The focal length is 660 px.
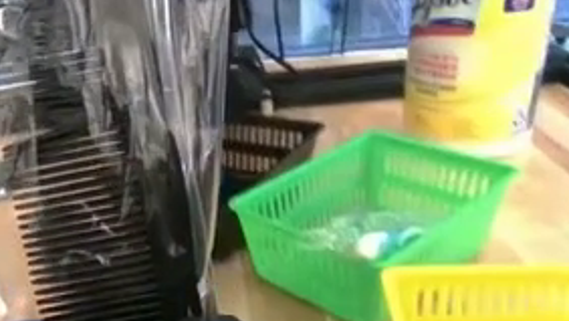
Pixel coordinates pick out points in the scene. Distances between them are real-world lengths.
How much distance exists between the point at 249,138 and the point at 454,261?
20.7cm

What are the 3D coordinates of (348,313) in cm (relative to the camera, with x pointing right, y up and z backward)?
(3.4, -8.7, -37.7)

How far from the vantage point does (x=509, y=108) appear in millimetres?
570

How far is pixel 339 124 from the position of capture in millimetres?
679

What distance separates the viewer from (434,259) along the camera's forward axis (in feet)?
1.263

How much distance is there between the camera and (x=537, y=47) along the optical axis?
56.0 centimetres

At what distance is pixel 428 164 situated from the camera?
1.566ft

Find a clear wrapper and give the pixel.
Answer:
(111, 166)

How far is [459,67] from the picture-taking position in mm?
555

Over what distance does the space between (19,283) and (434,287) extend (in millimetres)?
266

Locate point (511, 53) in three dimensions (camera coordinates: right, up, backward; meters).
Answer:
(0.166, 0.079, -0.550)

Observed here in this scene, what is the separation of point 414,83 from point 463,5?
0.076 metres

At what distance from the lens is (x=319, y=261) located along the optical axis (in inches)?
14.45

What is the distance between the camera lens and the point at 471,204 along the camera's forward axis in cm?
39.6
